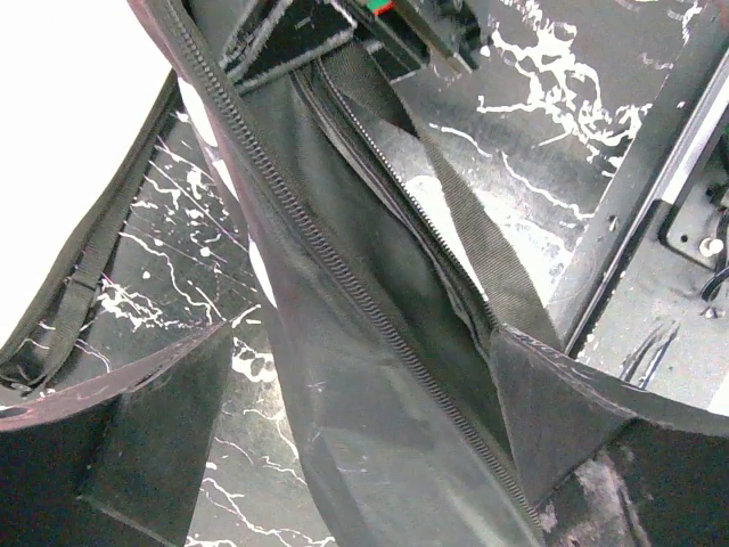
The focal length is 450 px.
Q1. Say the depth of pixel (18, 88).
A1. about 30.1 cm

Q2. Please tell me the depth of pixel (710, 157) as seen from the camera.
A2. about 34.2 cm

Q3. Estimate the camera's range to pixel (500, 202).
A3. about 34.7 cm

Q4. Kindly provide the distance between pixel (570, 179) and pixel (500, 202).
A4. about 5.8 cm

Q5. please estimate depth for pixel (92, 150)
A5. about 31.1 cm

